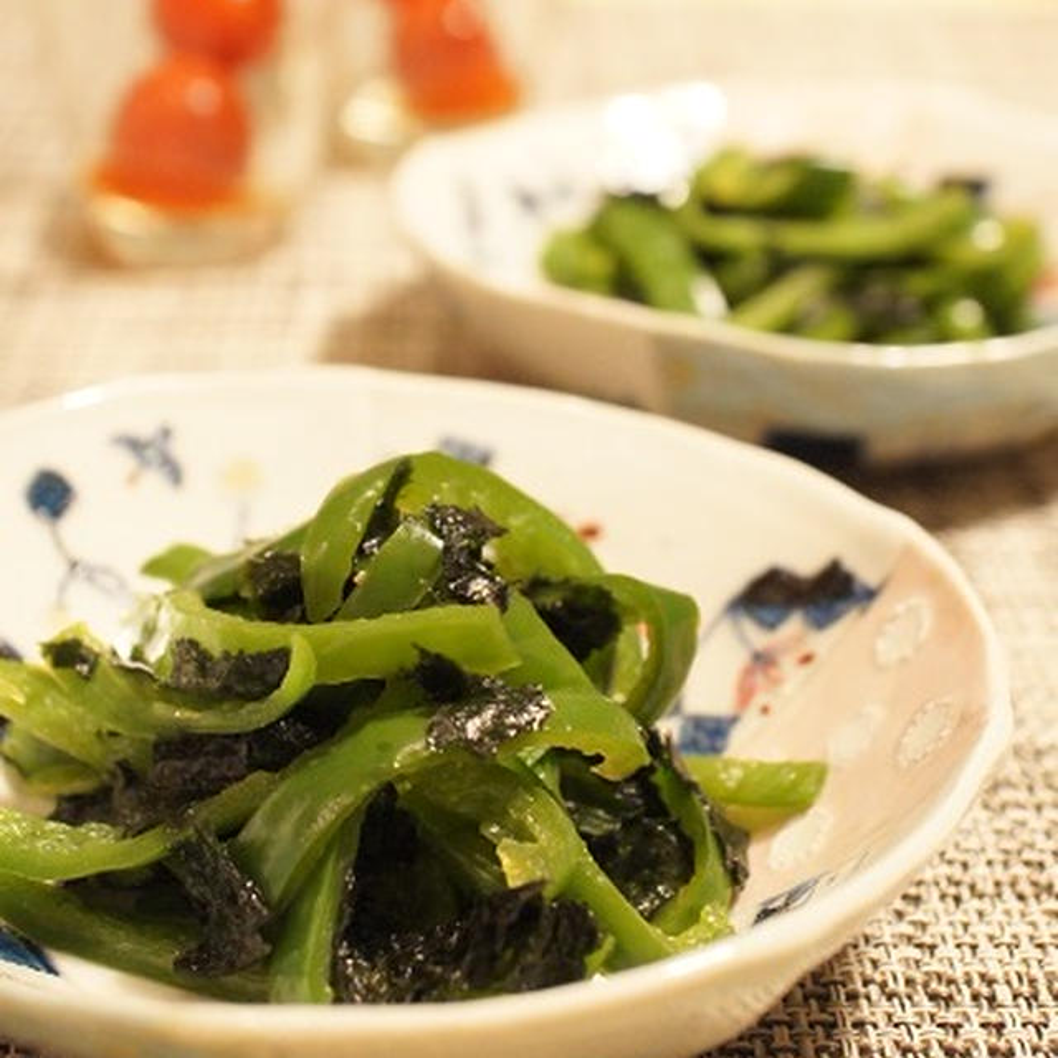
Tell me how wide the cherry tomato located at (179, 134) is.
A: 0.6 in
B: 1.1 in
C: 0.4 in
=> B: 1.1 in
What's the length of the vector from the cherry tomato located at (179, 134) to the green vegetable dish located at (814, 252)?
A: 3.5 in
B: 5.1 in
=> B: 5.1 in
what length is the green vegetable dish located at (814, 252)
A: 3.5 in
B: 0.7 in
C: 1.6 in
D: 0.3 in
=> A: 3.5 in
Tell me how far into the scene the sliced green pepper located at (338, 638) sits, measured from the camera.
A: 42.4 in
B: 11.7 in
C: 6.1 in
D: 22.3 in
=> B: 11.7 in
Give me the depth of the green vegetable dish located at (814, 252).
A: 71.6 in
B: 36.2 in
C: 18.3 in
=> C: 18.3 in
